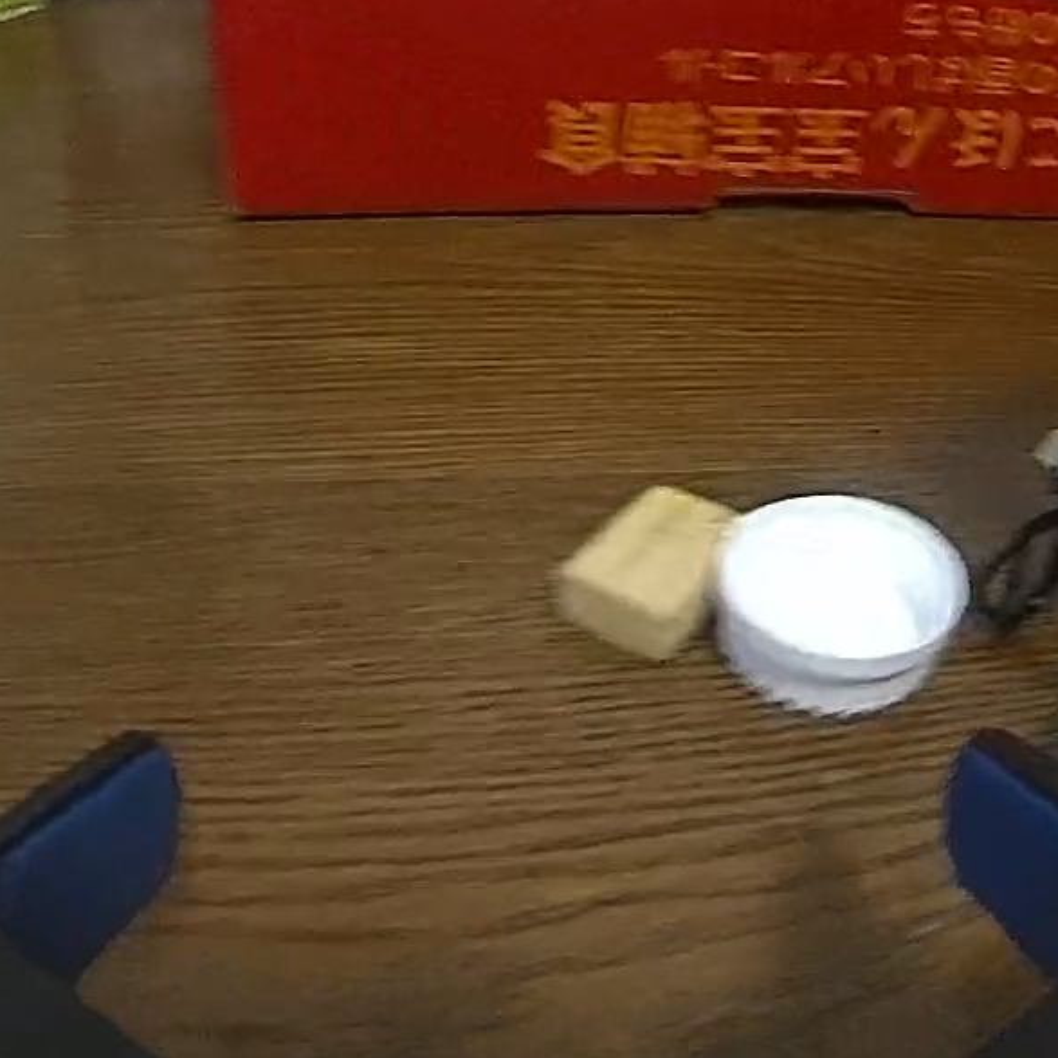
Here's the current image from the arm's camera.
Suppose the photo fades out column by column, beginning on the left. Is the smooth white plastic cap at (x=839, y=602) gone before the middle of the picture?
=> No.
Counting pixel columns from the left edge, does the smooth white plastic cap at (x=839, y=602) come after the middle column?
=> Yes.
